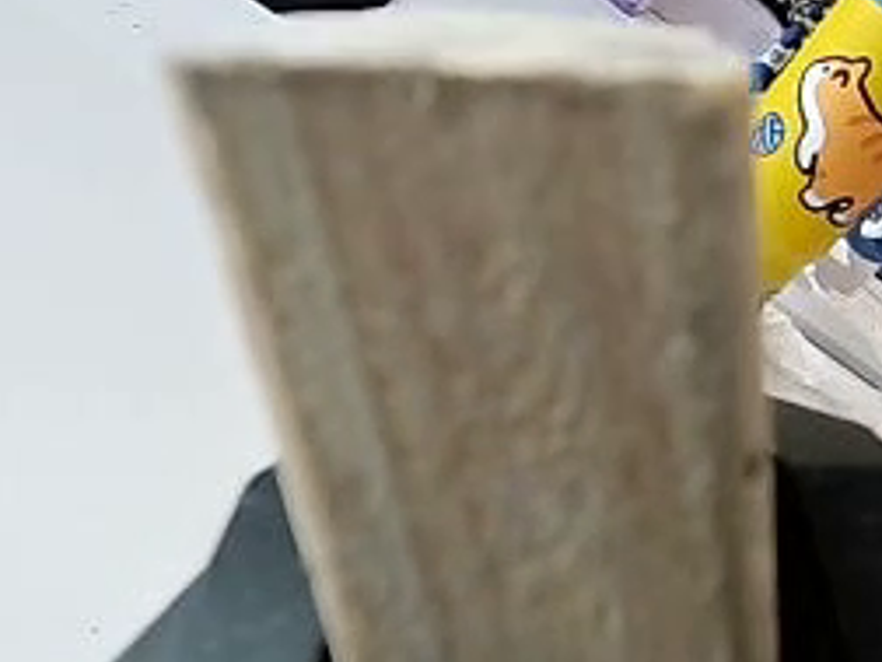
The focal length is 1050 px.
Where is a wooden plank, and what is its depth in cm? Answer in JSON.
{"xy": [488, 211], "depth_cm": 5.4}
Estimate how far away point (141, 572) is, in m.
0.26
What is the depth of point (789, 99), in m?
0.53
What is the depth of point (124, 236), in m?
0.35
